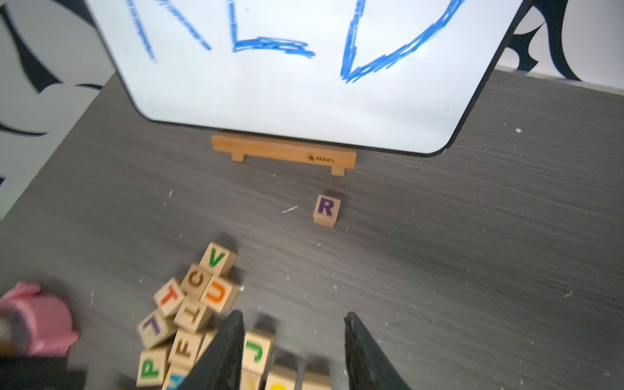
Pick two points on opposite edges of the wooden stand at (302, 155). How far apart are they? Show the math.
Actual size ≈ 19.5 cm
Opposite edges: (211, 143), (354, 163)
Size in the image = sqrt((354 - 211)^2 + (163 - 143)^2) = 144 px
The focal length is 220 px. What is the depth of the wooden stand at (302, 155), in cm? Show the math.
Distance = focal length * actual size / size in the image = 220 * 19.5 / 144 = 29.8 cm
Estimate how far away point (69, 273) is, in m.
0.314
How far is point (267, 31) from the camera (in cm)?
22.1
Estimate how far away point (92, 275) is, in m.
0.309
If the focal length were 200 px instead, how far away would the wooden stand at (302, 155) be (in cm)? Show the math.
Distance = focal length * actual size / size in the image = 200 * 19.5 / 144 = 27.1 cm
